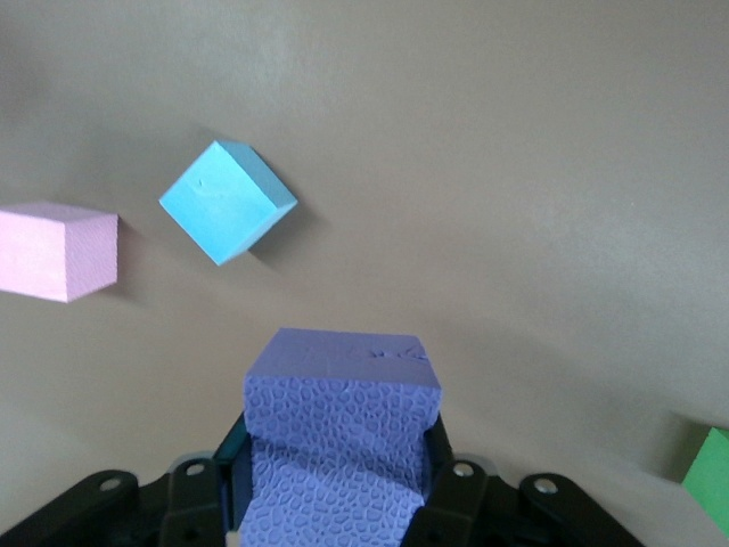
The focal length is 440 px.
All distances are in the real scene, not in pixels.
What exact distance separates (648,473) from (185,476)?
1.388 feet

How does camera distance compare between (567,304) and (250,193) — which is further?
(567,304)

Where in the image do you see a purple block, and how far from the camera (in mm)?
(341, 423), 138 mm

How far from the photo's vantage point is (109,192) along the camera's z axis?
36.3 cm

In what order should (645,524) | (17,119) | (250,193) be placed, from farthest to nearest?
(645,524), (17,119), (250,193)

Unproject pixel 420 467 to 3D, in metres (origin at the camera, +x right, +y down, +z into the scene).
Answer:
(0.017, 0.060, 0.140)

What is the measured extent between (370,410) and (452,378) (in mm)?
257

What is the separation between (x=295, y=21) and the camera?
1.044 ft

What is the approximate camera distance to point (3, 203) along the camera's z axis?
373mm

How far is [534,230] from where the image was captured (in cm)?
34.2

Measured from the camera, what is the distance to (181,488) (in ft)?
0.35

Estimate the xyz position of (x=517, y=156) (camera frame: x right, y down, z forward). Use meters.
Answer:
(0.112, -0.091, 0.329)

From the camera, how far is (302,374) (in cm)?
13.8

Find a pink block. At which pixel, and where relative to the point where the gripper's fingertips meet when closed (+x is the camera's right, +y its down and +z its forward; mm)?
[55, 252], offset (-216, -81, 152)

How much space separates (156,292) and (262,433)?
0.953 ft

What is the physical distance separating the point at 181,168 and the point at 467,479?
330 mm

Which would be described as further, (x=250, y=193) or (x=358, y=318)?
(x=358, y=318)

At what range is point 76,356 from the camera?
40.6 centimetres

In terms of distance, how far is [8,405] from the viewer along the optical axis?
42.6 cm

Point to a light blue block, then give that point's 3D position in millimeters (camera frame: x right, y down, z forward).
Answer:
[226, 203], at (-95, -50, 296)
